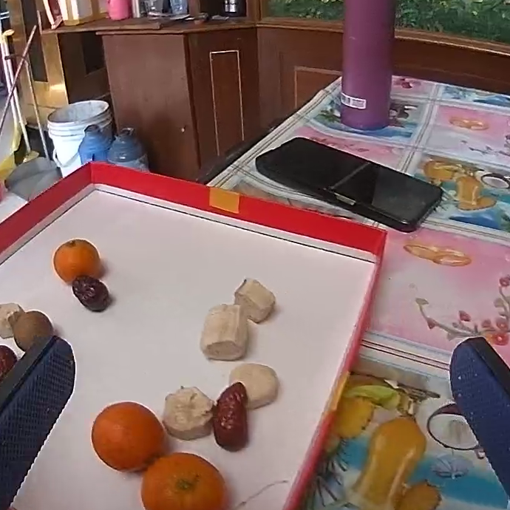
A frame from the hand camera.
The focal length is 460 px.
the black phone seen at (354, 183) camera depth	39.5 cm
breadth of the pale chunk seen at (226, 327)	2.4 cm
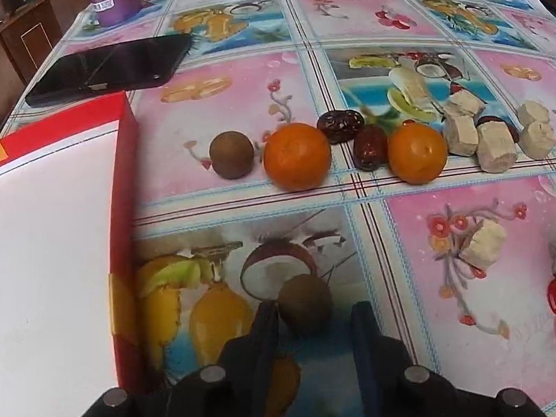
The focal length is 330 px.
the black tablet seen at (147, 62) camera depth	22.0 cm
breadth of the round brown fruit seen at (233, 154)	2.2 cm
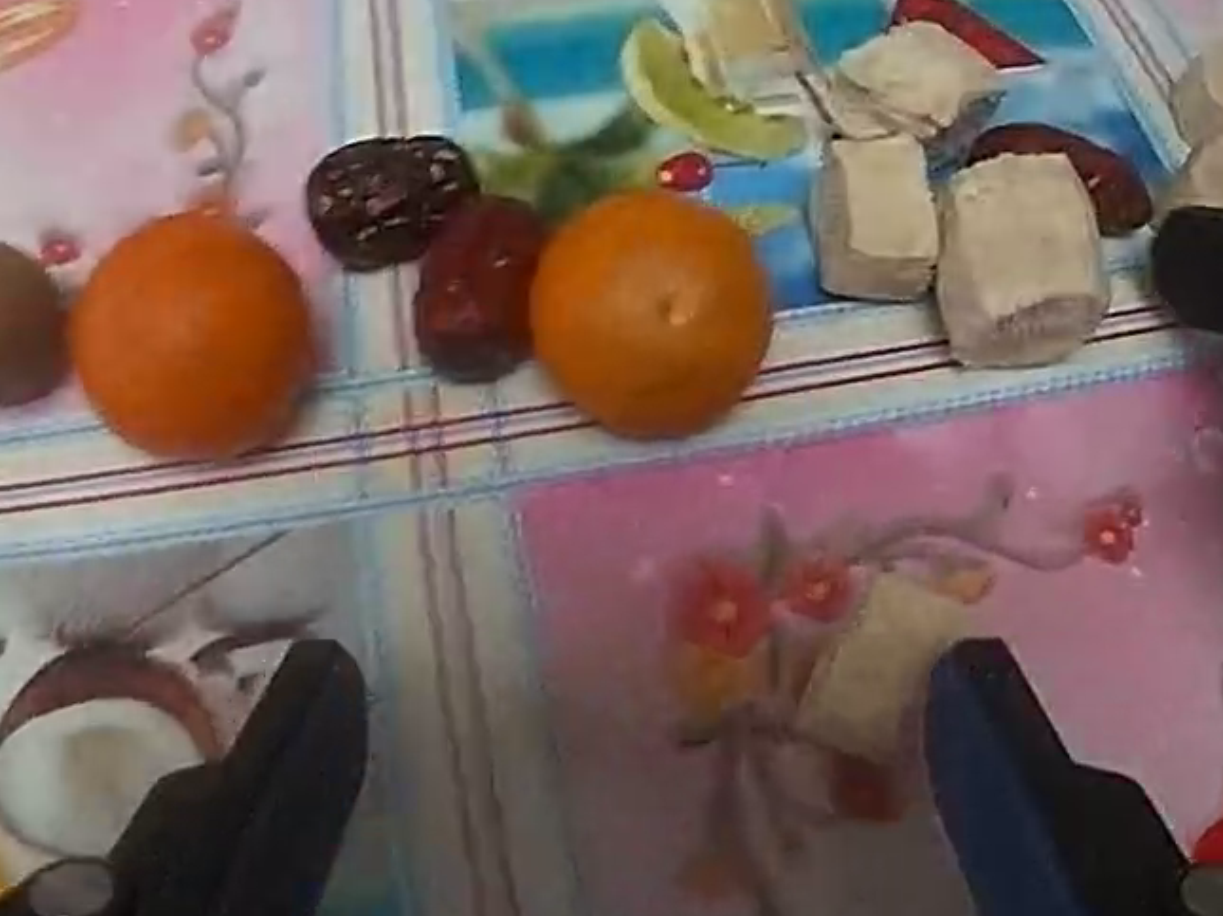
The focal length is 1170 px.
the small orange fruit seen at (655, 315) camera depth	14.2 cm
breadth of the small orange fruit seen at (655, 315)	3.0 cm
